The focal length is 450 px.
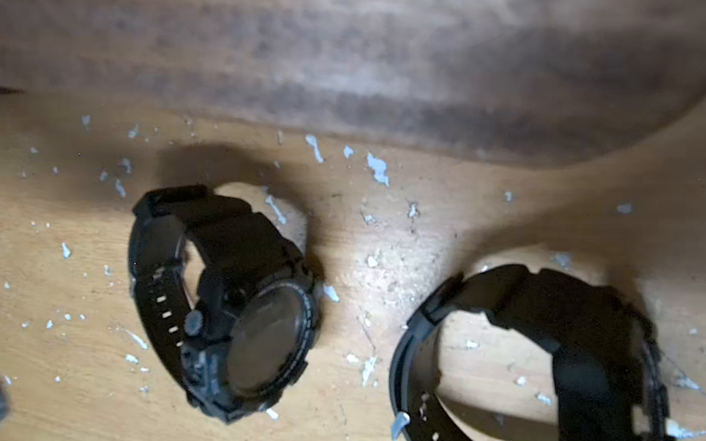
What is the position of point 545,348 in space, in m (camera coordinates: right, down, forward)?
(0.044, 0.027, 0.101)

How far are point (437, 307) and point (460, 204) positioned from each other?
0.034 metres

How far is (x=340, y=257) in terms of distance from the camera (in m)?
0.162

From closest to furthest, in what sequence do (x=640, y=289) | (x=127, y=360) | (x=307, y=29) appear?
(x=307, y=29)
(x=640, y=289)
(x=127, y=360)

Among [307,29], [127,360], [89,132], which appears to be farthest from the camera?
[127,360]

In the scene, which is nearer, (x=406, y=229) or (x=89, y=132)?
(x=406, y=229)

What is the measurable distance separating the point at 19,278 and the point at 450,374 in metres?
0.242

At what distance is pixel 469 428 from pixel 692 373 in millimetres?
70

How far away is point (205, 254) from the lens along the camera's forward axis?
0.430 feet

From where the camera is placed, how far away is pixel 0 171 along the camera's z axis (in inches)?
9.07

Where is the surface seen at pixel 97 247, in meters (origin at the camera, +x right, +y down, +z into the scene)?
(-0.124, 0.012, 0.215)

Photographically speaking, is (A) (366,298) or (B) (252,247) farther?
(A) (366,298)

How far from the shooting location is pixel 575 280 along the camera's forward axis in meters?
0.119

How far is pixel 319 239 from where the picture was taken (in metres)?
0.164

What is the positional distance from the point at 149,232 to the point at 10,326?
172 millimetres

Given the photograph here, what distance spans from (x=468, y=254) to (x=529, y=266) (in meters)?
0.019

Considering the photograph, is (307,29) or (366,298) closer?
(307,29)

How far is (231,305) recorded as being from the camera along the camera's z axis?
0.421 ft

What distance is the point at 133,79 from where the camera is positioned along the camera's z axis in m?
0.079

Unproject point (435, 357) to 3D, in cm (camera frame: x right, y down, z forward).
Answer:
(2.9, 4.6, 15.7)

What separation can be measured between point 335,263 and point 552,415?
87mm

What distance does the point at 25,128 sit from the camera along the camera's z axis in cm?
21.3

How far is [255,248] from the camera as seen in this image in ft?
0.463
